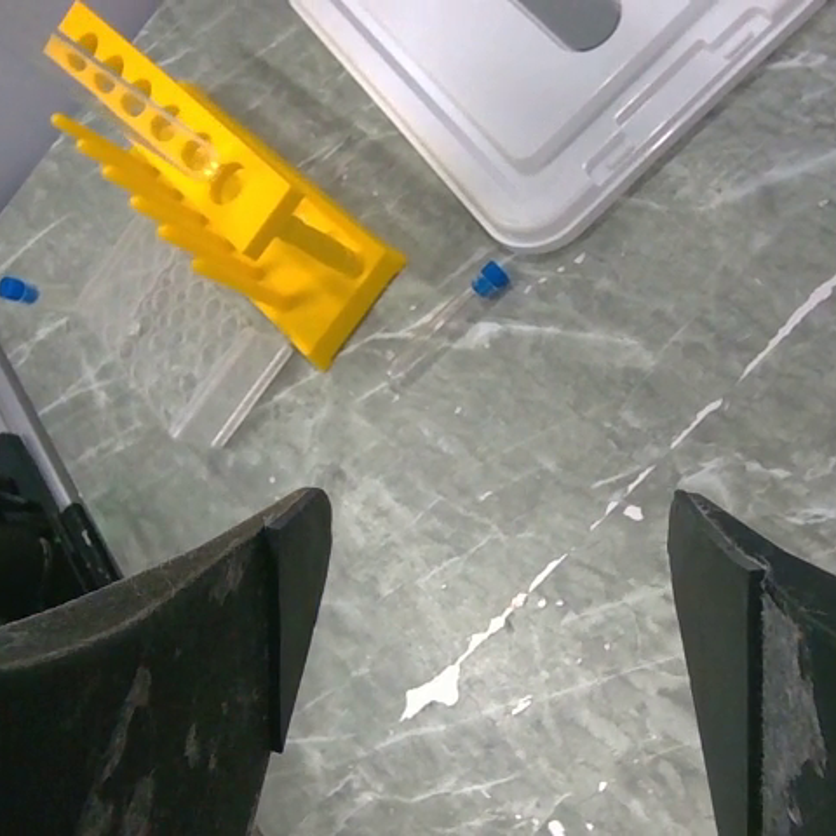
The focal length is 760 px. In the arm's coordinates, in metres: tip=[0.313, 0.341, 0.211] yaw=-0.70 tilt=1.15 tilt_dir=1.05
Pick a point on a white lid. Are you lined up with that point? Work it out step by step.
White lid: at (537, 117)
Spot straight below the gripper: (688, 560)
Gap right in the image ≈ -0.061 m
Gap up in the image ≈ 0.223 m
Image right, in the arm's axes = (cos(yaw), sin(yaw)) = (cos(-0.70), sin(-0.70)) = (0.765, -0.644)
Image up, in the arm's axes = (-sin(yaw), cos(yaw)) = (0.644, 0.765)
Move = gap right × image right + gap up × image up = -0.061 × (0.765, -0.644) + 0.223 × (0.644, 0.765) = (0.097, 0.210) m
New position = tip + move = (0.313, 0.341) + (0.097, 0.210) = (0.410, 0.551) m
Length of the move = √(0.097² + 0.210²) = 0.231 m
Lined up (within 0.02 m)? 0.231 ≥ 0.02, so no
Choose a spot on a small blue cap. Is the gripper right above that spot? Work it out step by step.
Small blue cap: at (490, 283)
Spot straight below the gripper: (688, 560)
Gap right in the image ≈ -0.091 m
Gap up in the image ≈ 0.139 m
Image right, in the arm's axes = (cos(yaw), sin(yaw)) = (cos(-0.70), sin(-0.70)) = (0.765, -0.644)
Image up, in the arm's axes = (-sin(yaw), cos(yaw)) = (0.644, 0.765)
Move = gap right × image right + gap up × image up = -0.091 × (0.765, -0.644) + 0.139 × (0.644, 0.765) = (0.020, 0.165) m
New position = tip + move = (0.313, 0.341) + (0.020, 0.165) = (0.333, 0.506) m
Length of the move = √(0.020² + 0.165²) = 0.166 m
Lined up (within 0.02 m)? 0.166 ≥ 0.02, so no
